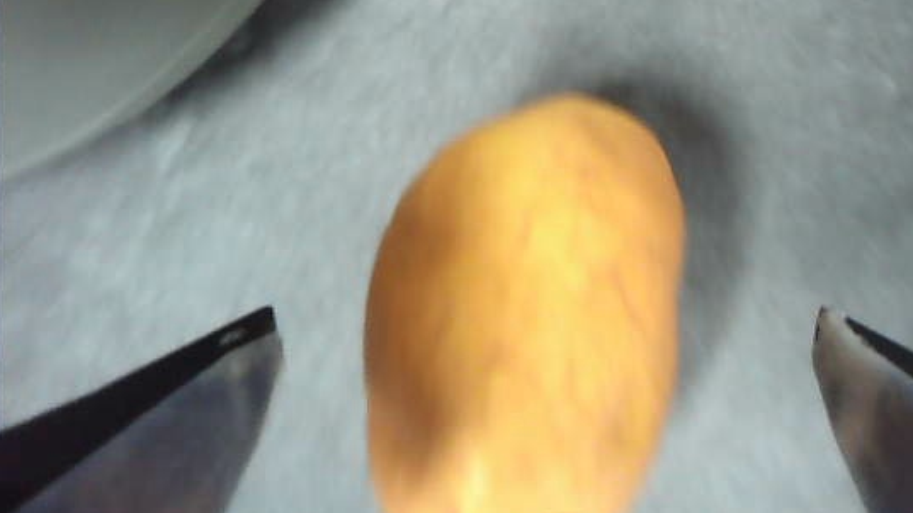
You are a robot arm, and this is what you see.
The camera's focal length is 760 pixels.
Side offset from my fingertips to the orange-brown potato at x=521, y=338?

0.5 cm to the left

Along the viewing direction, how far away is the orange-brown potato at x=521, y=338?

Around 12.3 cm

